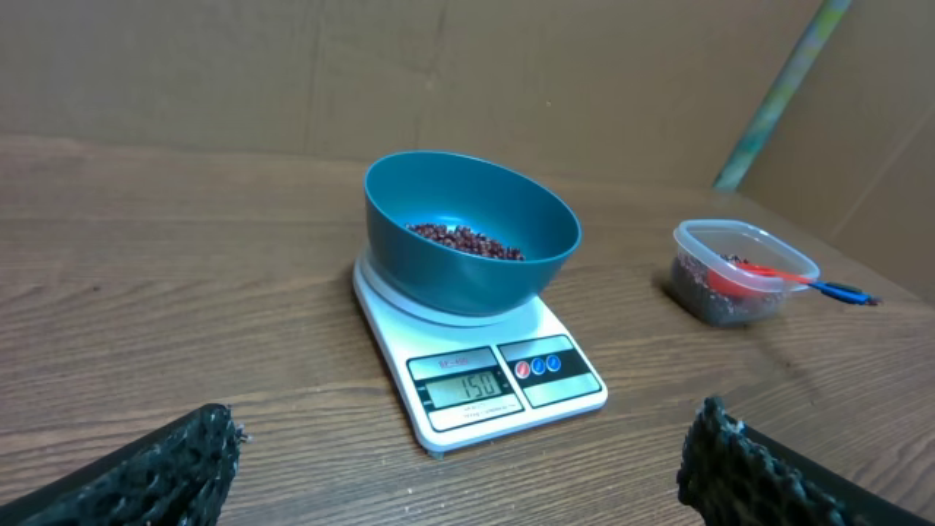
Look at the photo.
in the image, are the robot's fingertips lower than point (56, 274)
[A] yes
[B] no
A
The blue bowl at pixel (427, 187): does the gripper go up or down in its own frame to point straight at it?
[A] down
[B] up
A
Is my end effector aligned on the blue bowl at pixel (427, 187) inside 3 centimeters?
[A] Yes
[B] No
B
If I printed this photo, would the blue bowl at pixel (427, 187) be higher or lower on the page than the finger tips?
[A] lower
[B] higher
B
